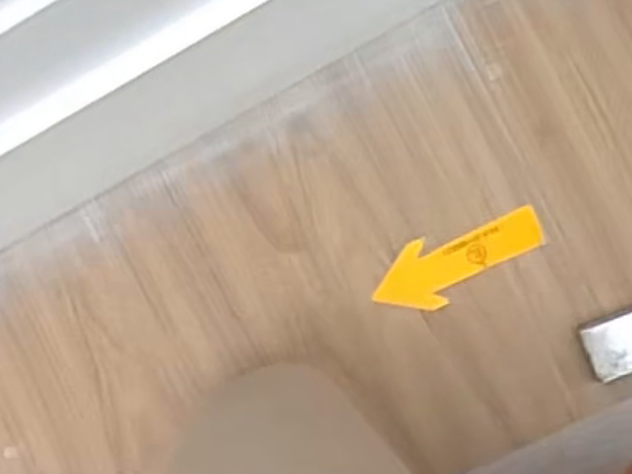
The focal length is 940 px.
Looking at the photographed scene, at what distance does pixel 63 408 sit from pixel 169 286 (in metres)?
0.123

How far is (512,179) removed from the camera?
0.647 meters

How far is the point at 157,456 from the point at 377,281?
210mm

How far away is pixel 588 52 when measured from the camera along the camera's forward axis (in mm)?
631

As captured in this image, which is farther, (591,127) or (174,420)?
(174,420)

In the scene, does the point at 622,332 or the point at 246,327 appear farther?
the point at 246,327

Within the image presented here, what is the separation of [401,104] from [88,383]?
309 mm

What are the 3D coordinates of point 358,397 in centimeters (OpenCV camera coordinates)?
(3.1, 11.4, 66.7)

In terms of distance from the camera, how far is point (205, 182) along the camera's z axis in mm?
690

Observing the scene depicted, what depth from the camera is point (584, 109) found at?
63.2cm

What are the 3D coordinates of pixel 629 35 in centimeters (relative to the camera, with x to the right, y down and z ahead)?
(21.1, -13.6, 62.7)

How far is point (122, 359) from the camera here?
2.305 ft

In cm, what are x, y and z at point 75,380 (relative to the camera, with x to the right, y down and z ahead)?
(-17.9, 10.7, 70.8)

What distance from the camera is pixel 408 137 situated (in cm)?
66.2

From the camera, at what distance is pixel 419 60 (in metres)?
0.655

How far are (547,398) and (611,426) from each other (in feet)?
0.152

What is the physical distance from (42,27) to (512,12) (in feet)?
1.017

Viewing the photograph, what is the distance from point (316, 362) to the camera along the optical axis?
0.671 metres

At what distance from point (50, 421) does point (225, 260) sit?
0.600 feet

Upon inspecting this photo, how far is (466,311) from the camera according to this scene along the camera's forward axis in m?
0.652
